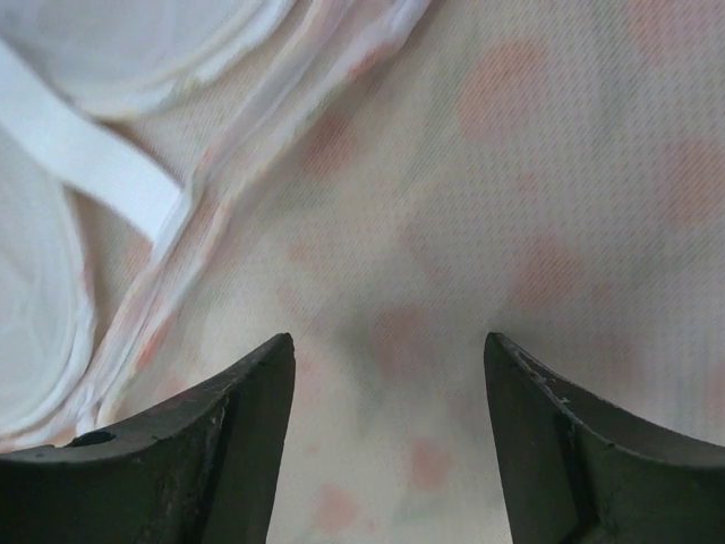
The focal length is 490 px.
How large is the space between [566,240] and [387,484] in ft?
0.35

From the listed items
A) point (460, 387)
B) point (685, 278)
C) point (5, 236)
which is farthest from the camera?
point (5, 236)

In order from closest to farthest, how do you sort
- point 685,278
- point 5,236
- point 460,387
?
point 685,278
point 460,387
point 5,236

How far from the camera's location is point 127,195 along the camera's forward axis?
6.27 inches

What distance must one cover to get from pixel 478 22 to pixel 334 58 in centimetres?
4.3

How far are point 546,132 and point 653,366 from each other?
0.245 feet

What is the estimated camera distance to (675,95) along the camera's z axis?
120mm

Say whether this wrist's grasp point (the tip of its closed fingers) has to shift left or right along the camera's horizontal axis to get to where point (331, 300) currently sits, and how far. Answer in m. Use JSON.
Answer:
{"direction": "left", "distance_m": 0.018}

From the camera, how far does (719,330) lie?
0.418ft

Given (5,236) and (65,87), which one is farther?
(5,236)

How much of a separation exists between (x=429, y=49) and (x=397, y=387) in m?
0.11

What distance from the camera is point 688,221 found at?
125 millimetres

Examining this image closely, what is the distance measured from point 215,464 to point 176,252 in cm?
9.9

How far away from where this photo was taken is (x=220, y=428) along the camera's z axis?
0.09 m

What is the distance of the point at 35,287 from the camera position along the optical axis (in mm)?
208

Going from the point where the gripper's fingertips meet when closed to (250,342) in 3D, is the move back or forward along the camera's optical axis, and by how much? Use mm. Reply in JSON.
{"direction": "forward", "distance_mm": 32}

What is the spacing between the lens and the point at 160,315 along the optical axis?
0.18 metres

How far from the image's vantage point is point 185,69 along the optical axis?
159 mm

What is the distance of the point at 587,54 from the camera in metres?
0.12

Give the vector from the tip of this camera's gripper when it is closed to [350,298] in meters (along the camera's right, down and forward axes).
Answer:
(-0.012, -0.013, 0.015)

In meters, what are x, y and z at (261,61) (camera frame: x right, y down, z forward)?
(-0.031, -0.065, 0.155)

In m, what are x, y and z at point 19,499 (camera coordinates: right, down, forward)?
(-0.031, 0.020, 0.046)

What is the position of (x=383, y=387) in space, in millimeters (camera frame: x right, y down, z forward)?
(7, 39, 166)

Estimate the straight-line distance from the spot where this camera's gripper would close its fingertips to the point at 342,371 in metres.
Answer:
0.03
